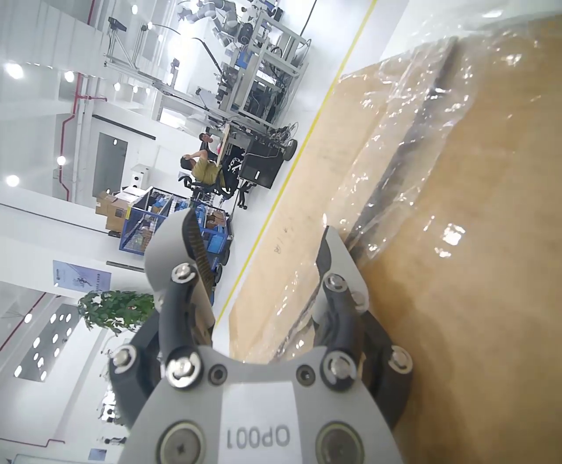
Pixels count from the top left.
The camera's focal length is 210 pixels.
> Distance from camera to pixel (39, 229): does it exceed 6 metres? Write 1 for yes and 0 for no.
0
> Of pixel (338, 9) and pixel (303, 56), which is a longer way from the camera?
pixel (303, 56)
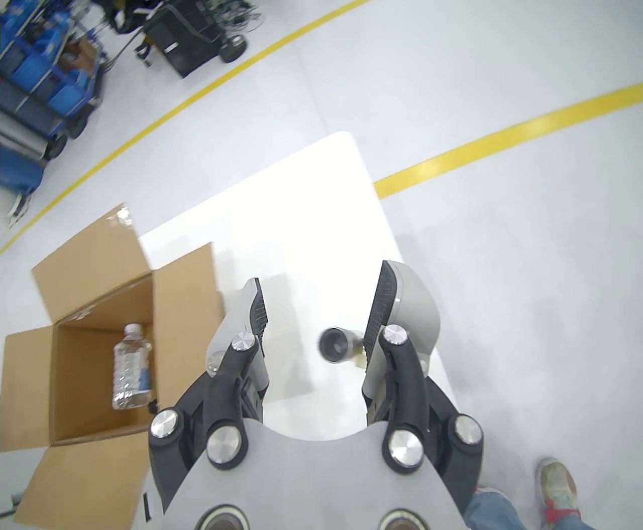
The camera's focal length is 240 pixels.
> Distance from camera to pixel (50, 244): does it exceed 5 metres? Write 1 for yes and 0 for no.
0
> Of pixel (331, 239) and pixel (474, 179), which is a longer way from the camera?
pixel (474, 179)
